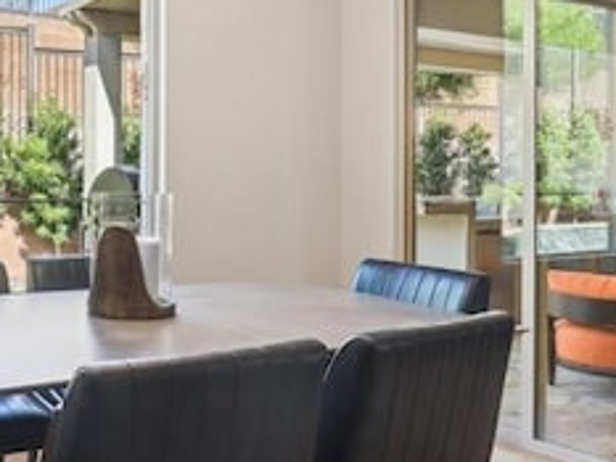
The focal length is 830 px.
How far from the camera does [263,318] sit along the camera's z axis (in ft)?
7.79

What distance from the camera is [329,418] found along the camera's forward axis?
1789mm

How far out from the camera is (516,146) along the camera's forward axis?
3.95 meters

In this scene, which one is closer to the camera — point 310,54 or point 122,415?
point 122,415

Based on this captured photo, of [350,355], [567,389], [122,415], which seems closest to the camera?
[122,415]

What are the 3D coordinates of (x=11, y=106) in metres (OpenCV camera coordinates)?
(-1.31, -0.55, 3.50)

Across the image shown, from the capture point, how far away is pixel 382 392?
1719 millimetres

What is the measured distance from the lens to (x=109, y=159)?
156 inches

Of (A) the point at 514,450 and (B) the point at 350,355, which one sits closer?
(B) the point at 350,355

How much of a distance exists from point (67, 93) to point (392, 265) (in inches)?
67.4

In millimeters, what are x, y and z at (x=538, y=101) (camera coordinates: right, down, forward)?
(934, -564, 3838)

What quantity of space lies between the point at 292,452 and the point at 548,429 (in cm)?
249

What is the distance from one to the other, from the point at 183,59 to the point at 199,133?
36 cm

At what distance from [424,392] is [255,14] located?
278 centimetres

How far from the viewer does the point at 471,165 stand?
4.17 m

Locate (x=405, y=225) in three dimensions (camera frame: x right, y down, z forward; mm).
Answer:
(446, -37, 4356)

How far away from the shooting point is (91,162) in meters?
3.85

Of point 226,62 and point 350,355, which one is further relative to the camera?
point 226,62

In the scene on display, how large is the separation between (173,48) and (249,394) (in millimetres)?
2671

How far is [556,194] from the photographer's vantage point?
150 inches

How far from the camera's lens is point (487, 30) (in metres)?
4.06

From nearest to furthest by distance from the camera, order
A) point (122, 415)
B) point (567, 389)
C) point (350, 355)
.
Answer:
1. point (122, 415)
2. point (350, 355)
3. point (567, 389)

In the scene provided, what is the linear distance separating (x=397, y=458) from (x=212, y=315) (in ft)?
2.48
